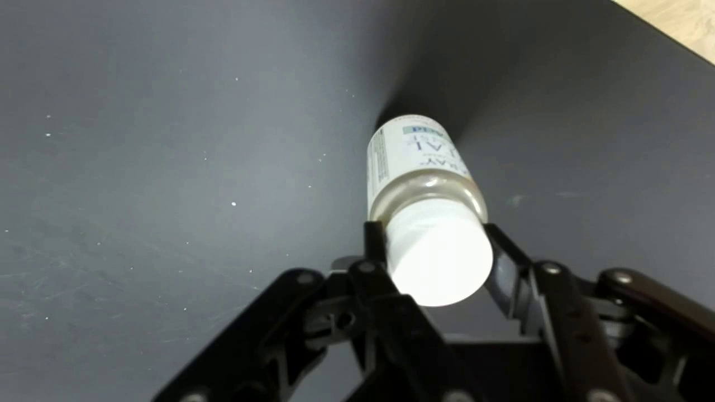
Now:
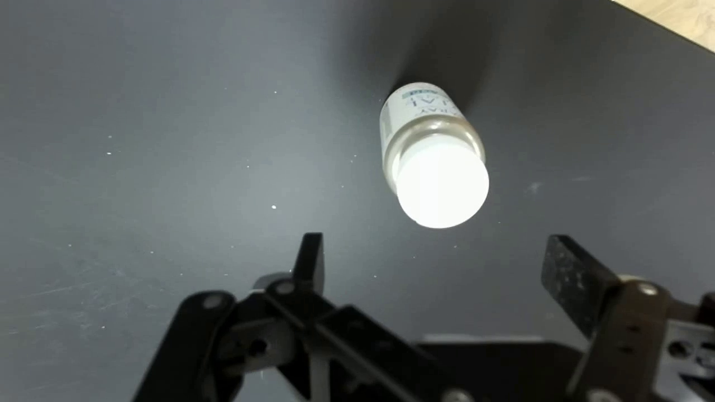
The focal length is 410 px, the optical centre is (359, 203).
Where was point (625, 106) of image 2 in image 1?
[620, 122]
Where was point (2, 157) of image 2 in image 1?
out of view
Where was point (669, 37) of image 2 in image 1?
[674, 49]
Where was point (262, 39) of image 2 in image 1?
[223, 18]
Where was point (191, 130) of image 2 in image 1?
[142, 115]
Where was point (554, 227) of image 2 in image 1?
[534, 242]
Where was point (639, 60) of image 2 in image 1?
[640, 73]
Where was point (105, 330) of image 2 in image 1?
[49, 321]
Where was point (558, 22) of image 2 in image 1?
[556, 23]
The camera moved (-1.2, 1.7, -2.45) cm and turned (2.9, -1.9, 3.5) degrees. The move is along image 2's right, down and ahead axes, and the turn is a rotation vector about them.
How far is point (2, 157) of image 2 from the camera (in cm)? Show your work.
In image 1: out of view, so can't triangulate
Estimated depth ~ 29.6 cm
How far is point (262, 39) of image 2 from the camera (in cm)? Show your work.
In image 1: (223, 18)
Lens distortion: small
With the camera's turn undone = (223, 18) rotated by (-2.9, 1.9, -3.5) degrees = (231, 52)
Disparity in x = 231 - 262 = -31 px
Pixels from centre = 231 - 359 = -128 px
Depth = (focal length * move right - pixels from centre * move ahead) / disparity = (410 * (-1.2) - (-128) * (-2.45)) / (-31) = (-492 - 313.6) / (-31) = -805.6 / (-31) = 26.0 cm
